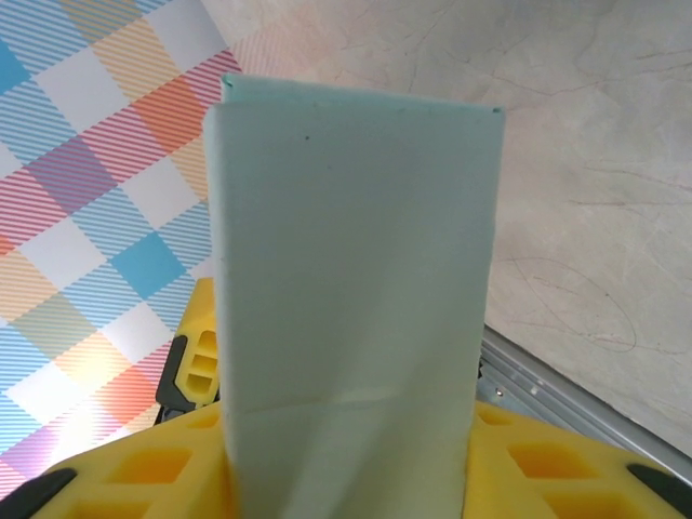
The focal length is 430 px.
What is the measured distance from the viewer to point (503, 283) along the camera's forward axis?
294mm

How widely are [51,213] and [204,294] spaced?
1.883 feet

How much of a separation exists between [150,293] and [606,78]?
70.6cm

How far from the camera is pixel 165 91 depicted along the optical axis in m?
0.637

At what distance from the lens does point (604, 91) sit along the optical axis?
0.460ft

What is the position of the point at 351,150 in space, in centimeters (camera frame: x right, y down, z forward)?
(0.2, -1.6, 6.1)

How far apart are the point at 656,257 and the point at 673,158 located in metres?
0.046

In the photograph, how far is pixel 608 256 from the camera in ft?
0.609

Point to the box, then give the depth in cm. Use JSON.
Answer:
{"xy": [351, 271], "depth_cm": 6.5}

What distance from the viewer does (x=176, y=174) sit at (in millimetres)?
673

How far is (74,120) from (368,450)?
0.699 meters

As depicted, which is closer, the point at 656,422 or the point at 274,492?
the point at 274,492

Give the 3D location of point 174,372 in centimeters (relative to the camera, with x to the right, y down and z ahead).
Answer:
(-7.5, 5.0, 19.0)

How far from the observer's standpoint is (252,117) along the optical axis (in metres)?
0.058

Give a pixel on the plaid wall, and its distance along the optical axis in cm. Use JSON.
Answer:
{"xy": [98, 162], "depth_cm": 63.0}

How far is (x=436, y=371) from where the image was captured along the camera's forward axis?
7.0 centimetres

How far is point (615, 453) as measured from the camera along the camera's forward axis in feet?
0.213

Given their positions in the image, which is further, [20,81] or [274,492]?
[20,81]
